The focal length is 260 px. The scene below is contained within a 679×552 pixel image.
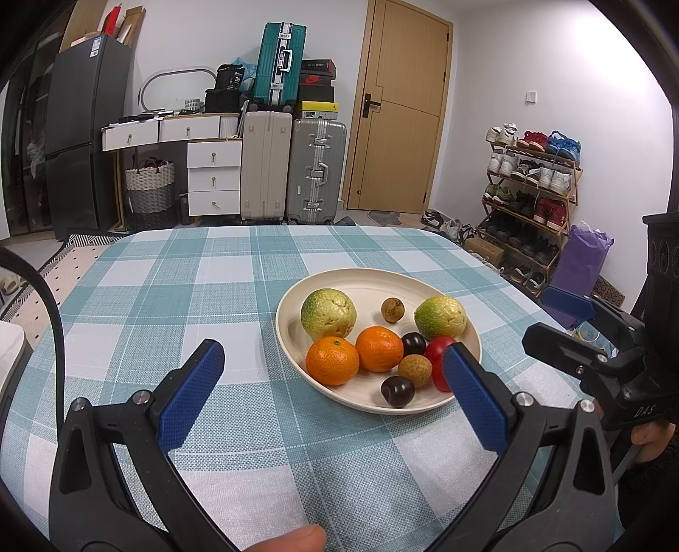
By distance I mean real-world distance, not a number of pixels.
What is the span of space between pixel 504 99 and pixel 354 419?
2.65m

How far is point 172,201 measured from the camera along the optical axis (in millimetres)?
1606

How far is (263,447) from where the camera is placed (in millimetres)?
156

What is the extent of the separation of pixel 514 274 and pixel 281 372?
6.293ft

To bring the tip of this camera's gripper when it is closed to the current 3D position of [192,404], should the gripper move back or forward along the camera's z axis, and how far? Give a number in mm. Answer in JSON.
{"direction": "back", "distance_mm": 59}

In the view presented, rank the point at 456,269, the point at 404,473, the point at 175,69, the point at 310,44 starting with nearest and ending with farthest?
the point at 404,473 < the point at 456,269 < the point at 175,69 < the point at 310,44

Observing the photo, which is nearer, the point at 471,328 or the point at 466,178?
the point at 471,328

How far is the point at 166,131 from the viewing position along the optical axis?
127.8cm

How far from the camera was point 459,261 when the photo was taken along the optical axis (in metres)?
0.52

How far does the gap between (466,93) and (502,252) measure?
1766 mm

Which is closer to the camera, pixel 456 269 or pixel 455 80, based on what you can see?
pixel 456 269

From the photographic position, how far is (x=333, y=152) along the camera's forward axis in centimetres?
169.8

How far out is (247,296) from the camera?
0.33 m

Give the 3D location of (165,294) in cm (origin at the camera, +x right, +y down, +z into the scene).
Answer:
(-22.1, 3.7, 29.5)

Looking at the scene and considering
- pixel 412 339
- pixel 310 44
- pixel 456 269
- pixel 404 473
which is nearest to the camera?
pixel 404 473

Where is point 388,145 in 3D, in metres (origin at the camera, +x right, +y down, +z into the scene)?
(0.554, -1.189, 2.340)

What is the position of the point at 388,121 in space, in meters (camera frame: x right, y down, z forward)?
(0.543, -1.400, 2.206)

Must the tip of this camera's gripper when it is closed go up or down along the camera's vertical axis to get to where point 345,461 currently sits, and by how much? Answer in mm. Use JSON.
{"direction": "down", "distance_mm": 111}

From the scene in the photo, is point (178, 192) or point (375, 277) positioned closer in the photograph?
point (375, 277)

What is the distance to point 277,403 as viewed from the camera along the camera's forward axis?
0.20m

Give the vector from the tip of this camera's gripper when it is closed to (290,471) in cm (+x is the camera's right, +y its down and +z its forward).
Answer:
(-2.9, 11.1, 1.1)

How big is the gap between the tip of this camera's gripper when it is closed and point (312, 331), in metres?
0.11

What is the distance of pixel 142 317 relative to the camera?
246 millimetres

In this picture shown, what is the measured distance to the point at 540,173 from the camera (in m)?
1.27

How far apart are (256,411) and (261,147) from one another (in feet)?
5.61

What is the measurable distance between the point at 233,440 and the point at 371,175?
8.417 feet

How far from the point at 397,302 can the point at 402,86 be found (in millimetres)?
2582
